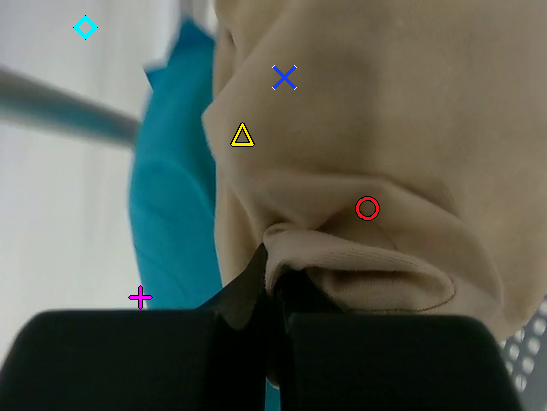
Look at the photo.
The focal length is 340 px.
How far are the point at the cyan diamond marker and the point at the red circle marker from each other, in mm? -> 360 millimeters.
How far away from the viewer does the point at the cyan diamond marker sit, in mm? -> 340 millimeters.
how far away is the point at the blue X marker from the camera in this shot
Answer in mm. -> 141 millimeters.
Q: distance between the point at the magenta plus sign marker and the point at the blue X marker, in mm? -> 267 millimeters.
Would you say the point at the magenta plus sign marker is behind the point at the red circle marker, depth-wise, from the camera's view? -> Yes.
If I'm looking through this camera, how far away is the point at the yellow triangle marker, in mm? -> 140 millimeters.
